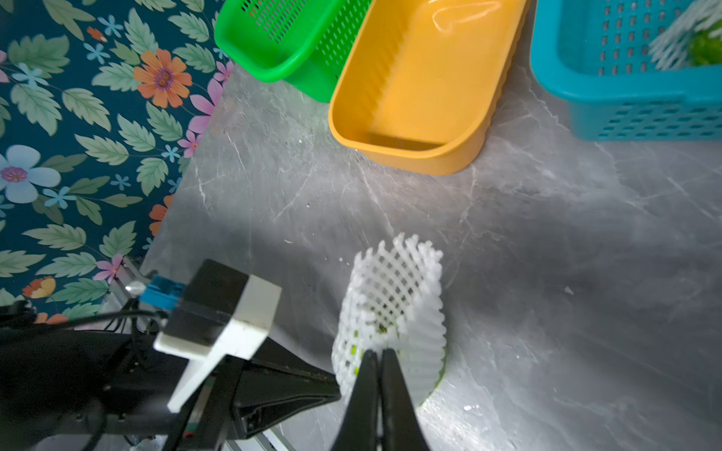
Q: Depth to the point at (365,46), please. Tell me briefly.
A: The range from the camera to the point at (365,46) is 28.4 centimeters.
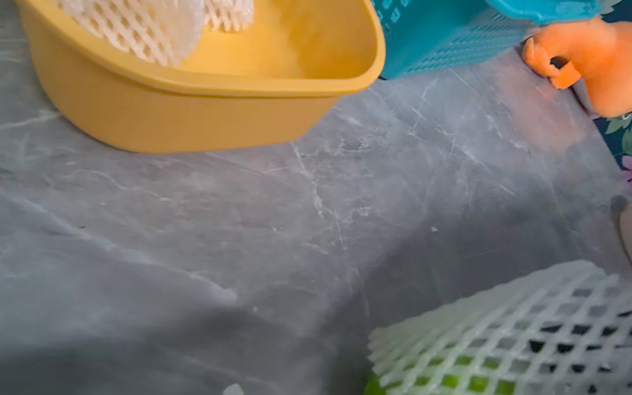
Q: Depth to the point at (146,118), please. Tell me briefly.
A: The range from the camera to the point at (146,118) is 15.4 centimeters.
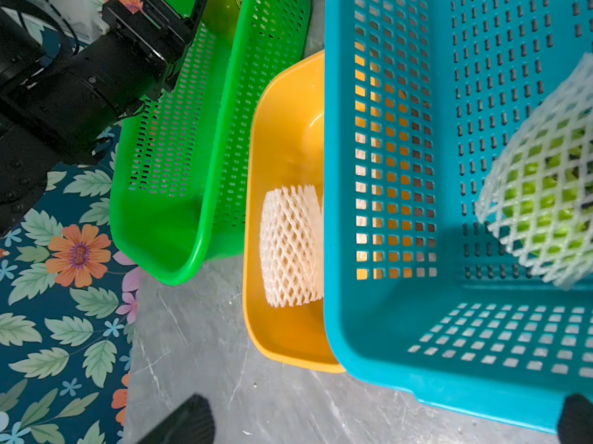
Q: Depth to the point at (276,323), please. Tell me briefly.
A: The range from the camera to the point at (276,323) is 34.7 centimeters.
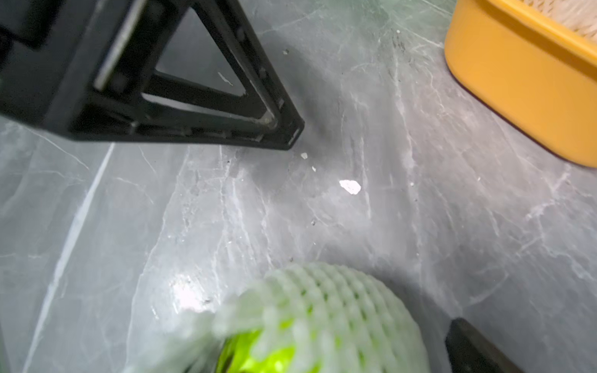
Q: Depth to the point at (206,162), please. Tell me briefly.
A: The range from the camera to the point at (206,162) is 17.4 centimeters.
